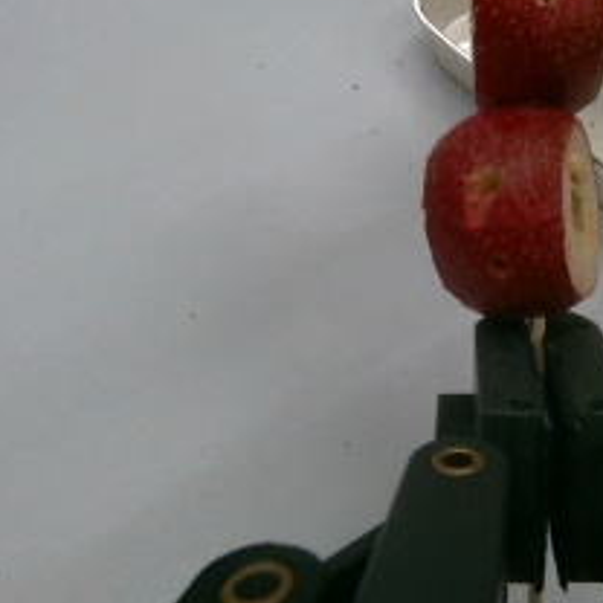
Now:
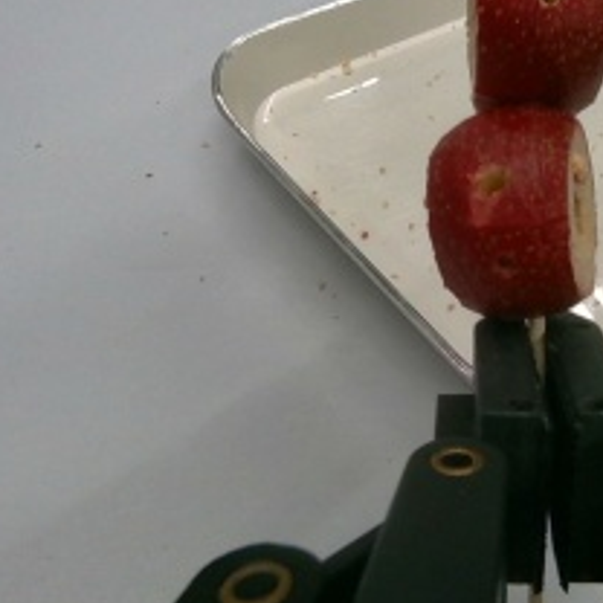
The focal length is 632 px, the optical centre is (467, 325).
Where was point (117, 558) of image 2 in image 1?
[362, 382]
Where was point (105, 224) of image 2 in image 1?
[320, 127]
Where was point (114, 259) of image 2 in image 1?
[331, 154]
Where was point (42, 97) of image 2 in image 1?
[255, 31]
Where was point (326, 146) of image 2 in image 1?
hidden
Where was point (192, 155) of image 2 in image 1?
[386, 73]
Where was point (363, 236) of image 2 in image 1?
hidden
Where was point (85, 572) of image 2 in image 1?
[337, 391]
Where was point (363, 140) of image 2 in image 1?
hidden
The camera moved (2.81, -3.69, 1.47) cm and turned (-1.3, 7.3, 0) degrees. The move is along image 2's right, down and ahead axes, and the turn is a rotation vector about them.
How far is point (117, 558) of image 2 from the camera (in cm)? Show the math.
In image 1: (362, 382)
Lens distortion: small
Corrected for the turn = (362, 382) rotated by (1.3, -7.3, 0) degrees = (277, 369)
Shift in y = 369 - 558 = -189 px
Pixels from centre = 369 - 325 = 44 px
Depth = (focal length × move down - pixels from centre × move ahead) / shift = (632 × (-3.69) - 44 × 1.47) / (-189) = (-2332.08 - 64.68) / (-189) = -2396.76 / (-189) = 12.7 cm
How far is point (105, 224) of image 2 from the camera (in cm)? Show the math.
In image 1: (320, 127)
Lens distortion: small
Corrected for the turn = (320, 127) rotated by (1.3, -7.3, 0) degrees = (231, 103)
Shift in x = 231 - 105 = 126 px
Pixels from centre = 231 - 467 = -236 px
Depth = (focal length × move right - pixels from centre × move ahead) / shift = (632 × 2.81 - (-236) × 1.47) / 126 = (1775.92 - (-346.92)) / 126 = 2122.84 / 126 = 16.8 cm
